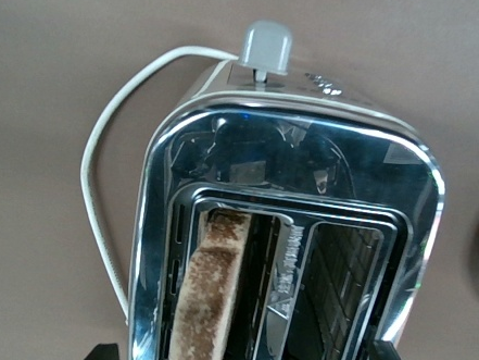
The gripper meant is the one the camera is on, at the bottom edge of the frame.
Check whether the bread slice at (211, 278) sits less than 2 centimetres away from the jaw tips.

nope

Lining up with the toaster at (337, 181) — what's the left/right and up/down move for the gripper? Answer in cm.

4.0 centimetres to the right, 6.4 centimetres up

How far forward is the toaster, measured from the fingertips along where the gripper points? Answer in cm.

3.9 centimetres

